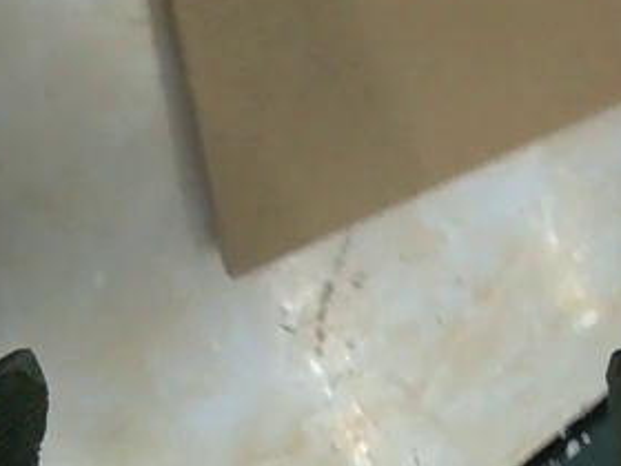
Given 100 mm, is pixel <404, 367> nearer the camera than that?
no
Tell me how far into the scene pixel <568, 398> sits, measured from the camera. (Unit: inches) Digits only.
10.5
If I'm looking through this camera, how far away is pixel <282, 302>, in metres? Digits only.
0.193
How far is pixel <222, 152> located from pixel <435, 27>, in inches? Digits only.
1.9
